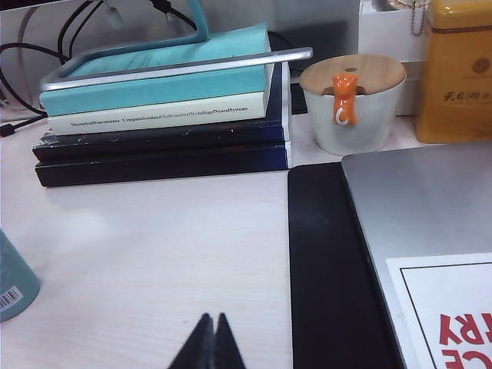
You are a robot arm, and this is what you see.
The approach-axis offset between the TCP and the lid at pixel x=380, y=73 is 0.293 m.
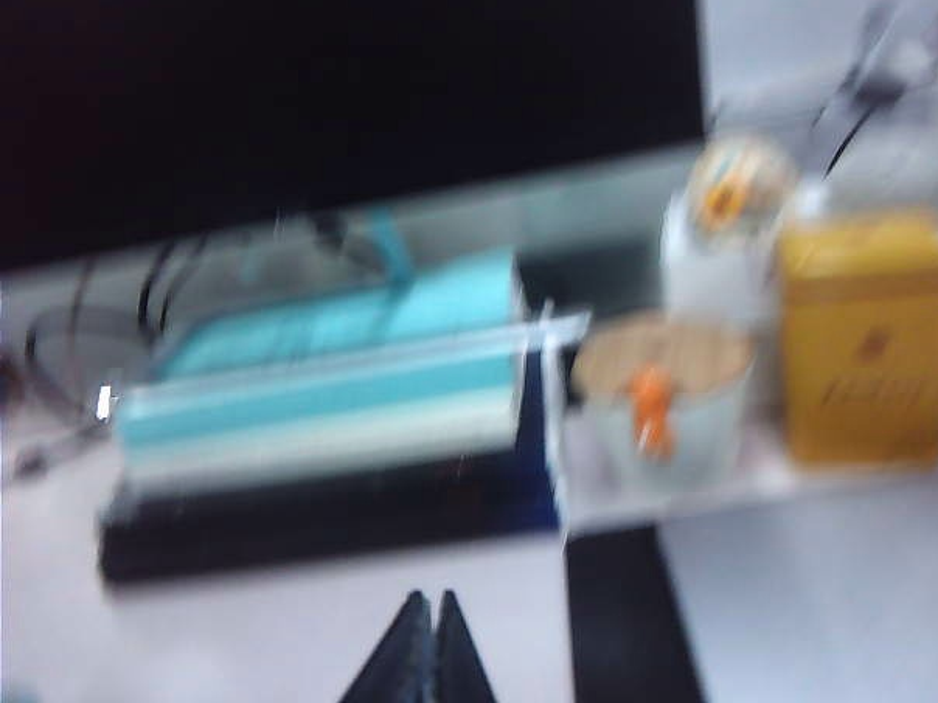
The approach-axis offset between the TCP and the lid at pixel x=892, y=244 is 0.282 m.
